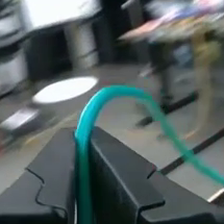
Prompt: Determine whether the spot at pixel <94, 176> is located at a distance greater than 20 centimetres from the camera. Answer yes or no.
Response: no

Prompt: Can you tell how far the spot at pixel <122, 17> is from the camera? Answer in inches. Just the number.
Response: 185.8

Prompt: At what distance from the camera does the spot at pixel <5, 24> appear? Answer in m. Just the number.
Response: 3.446

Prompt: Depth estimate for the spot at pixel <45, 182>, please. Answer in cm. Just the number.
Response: 6.7

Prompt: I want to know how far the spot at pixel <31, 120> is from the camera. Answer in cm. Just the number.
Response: 343.2

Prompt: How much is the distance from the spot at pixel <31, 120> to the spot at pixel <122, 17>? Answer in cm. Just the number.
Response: 214.0

